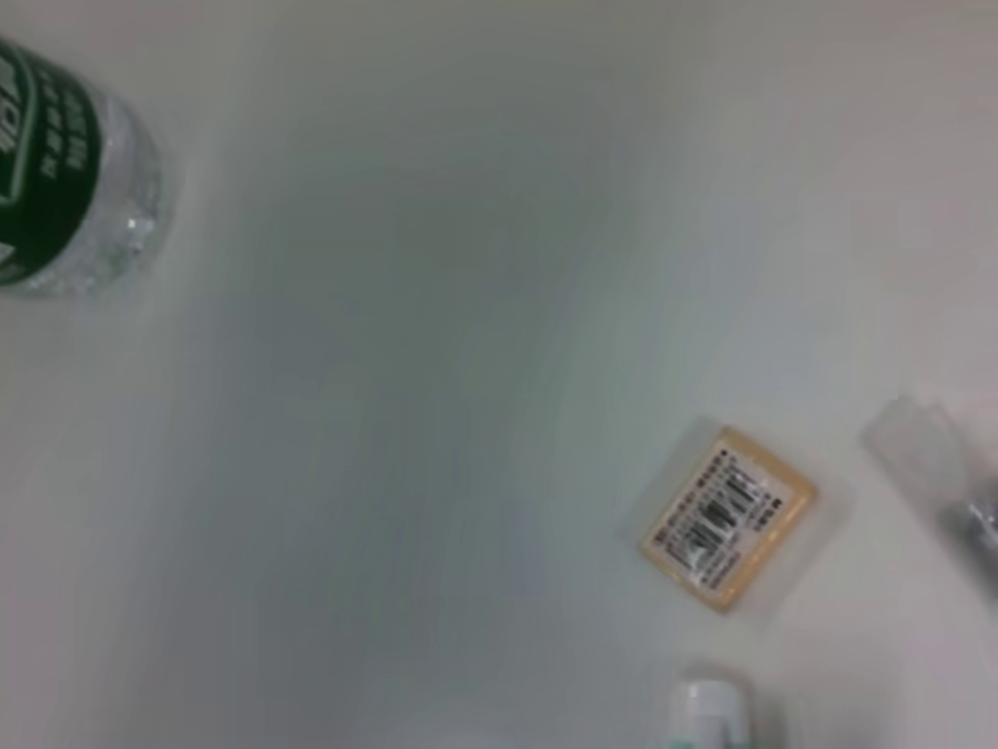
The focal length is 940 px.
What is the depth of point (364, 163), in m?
0.238
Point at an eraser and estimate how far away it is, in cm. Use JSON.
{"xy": [725, 517], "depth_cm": 18.9}
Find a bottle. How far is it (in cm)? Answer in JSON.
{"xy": [63, 173], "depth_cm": 21.9}
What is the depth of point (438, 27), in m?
0.236
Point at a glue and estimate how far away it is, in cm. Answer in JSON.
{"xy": [920, 439], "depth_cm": 19.0}
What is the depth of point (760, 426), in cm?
20.0
